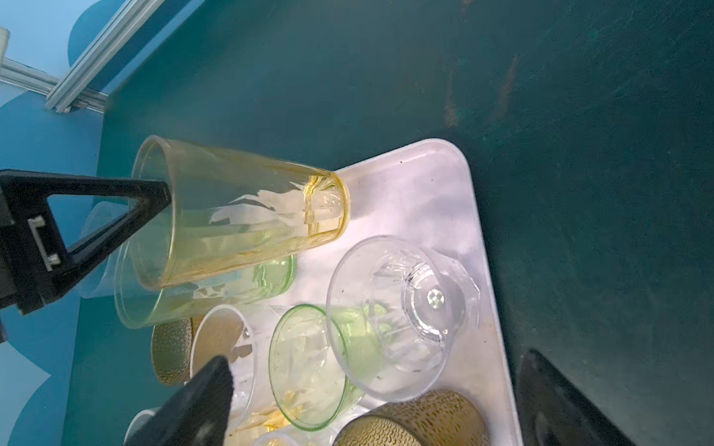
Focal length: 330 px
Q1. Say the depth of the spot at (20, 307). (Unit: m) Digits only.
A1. 0.173

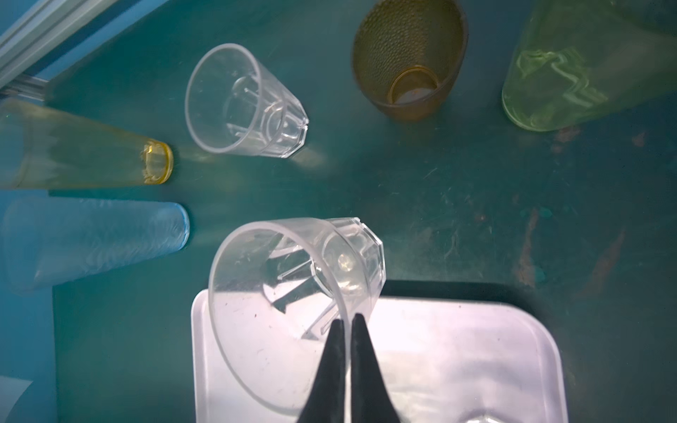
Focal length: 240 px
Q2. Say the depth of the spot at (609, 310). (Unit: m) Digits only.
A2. 0.172

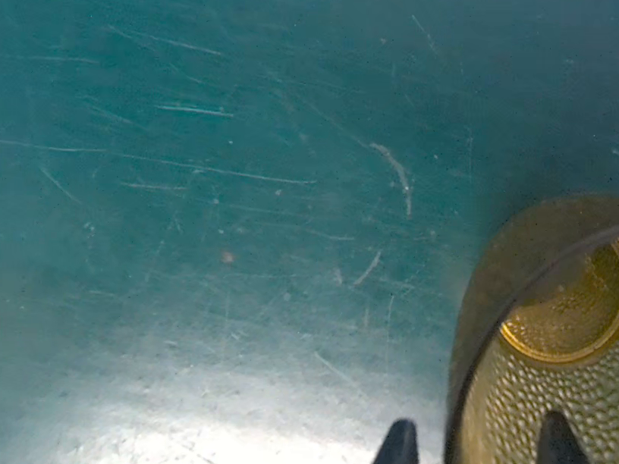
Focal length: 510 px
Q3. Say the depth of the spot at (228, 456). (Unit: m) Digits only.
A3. 0.183

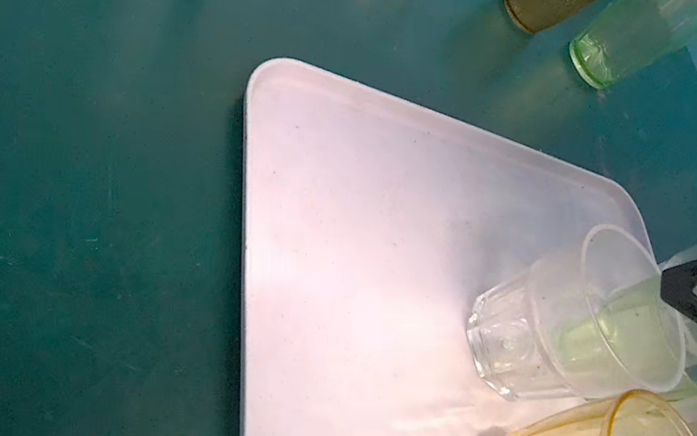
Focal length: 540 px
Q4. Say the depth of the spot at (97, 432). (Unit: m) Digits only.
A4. 0.204

